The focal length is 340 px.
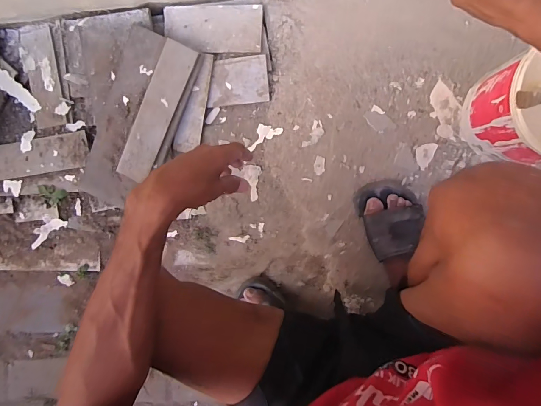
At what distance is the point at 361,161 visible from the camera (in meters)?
0.64

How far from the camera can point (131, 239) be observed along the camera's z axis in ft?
1.04

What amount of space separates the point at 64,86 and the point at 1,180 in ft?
0.85

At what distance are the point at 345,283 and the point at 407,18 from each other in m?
0.51

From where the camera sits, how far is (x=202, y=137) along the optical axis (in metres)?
0.70

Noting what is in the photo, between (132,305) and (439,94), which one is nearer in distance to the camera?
(132,305)

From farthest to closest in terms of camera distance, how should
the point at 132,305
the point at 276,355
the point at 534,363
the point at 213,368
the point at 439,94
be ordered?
the point at 439,94
the point at 276,355
the point at 213,368
the point at 132,305
the point at 534,363

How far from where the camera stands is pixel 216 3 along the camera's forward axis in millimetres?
656

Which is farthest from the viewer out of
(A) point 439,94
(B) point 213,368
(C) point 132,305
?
(A) point 439,94

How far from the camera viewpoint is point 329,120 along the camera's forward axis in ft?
2.10

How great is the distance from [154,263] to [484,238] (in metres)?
0.28

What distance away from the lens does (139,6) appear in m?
0.67

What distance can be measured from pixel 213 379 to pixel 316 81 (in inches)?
20.56

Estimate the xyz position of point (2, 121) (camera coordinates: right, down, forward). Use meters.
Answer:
(-0.598, -0.181, 0.749)

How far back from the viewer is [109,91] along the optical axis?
68.6 centimetres

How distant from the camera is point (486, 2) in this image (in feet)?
1.02

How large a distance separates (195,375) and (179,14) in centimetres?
64.1

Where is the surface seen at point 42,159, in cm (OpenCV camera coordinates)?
(-49.8, -9.6, 73.3)

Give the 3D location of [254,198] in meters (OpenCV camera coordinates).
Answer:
(-0.034, -0.010, 0.707)

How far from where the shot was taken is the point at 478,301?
0.25 metres

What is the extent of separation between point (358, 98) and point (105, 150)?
522mm

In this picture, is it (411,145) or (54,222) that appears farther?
(54,222)
